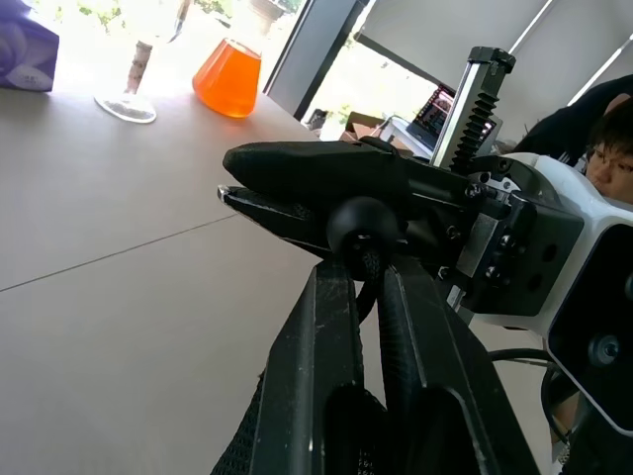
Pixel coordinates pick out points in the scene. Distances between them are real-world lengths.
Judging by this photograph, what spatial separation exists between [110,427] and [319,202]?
0.18 m

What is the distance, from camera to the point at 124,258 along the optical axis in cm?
29.2

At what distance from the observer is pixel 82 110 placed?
1.353ft

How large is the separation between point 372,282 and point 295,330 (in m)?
0.03

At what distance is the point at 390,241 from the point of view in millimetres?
96

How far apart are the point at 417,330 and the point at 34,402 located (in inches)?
8.44

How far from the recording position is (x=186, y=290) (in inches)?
11.73

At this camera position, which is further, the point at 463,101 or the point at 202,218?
the point at 202,218

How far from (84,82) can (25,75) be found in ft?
0.38

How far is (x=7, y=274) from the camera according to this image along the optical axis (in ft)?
0.78

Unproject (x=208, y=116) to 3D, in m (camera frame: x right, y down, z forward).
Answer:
(-0.160, -0.181, 0.571)

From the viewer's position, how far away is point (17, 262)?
0.25 metres

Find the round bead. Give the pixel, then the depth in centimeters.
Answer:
(362, 230), 9.4 centimeters

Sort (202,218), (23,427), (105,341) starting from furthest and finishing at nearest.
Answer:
(202,218), (105,341), (23,427)

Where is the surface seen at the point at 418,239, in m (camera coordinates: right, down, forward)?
(0.034, 0.000, 0.131)

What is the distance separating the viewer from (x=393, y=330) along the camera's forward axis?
0.07 meters

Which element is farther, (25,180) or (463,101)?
(25,180)

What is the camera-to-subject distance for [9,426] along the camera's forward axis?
18.1 centimetres
